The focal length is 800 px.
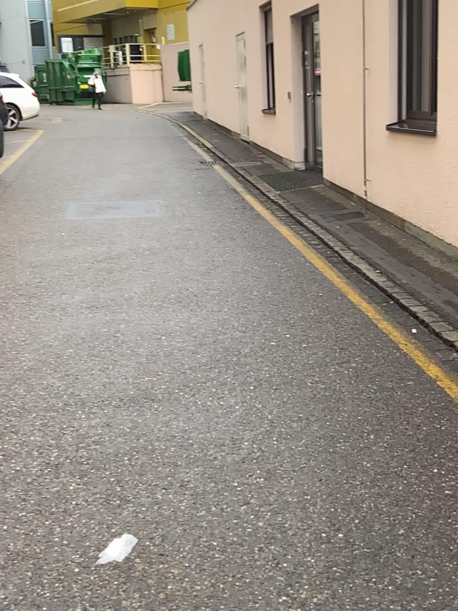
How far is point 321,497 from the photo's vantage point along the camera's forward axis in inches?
118

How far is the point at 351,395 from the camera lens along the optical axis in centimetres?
387

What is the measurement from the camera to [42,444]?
3460mm

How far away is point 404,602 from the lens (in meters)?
2.42

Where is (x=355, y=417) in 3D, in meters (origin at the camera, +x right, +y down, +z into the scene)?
(0.57, 0.51, 3.64)

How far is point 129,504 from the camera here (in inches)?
118

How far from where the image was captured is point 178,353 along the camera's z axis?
4.38 m

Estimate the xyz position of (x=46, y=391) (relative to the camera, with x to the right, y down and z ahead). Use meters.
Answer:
(-0.88, 0.41, 3.96)

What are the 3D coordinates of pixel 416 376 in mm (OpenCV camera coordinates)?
(953, 361, 4070)

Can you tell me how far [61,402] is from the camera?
12.6ft

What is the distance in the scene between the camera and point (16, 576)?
261 centimetres

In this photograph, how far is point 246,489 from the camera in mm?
3062

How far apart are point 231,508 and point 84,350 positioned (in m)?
1.77
